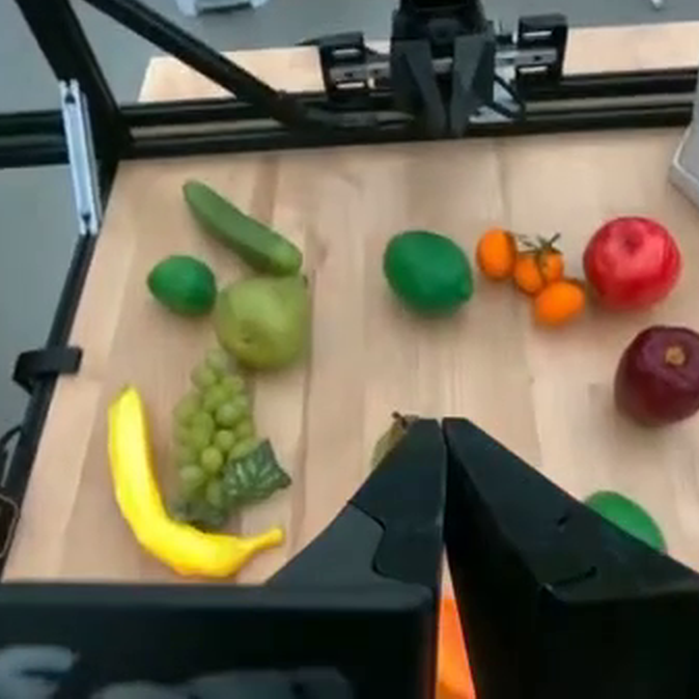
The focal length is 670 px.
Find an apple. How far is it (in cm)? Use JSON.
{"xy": [666, 366], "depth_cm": 47.8}
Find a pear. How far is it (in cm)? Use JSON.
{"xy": [260, 316], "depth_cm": 54.3}
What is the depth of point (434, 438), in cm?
9.6
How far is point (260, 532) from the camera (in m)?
0.511
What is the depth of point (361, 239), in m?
0.664
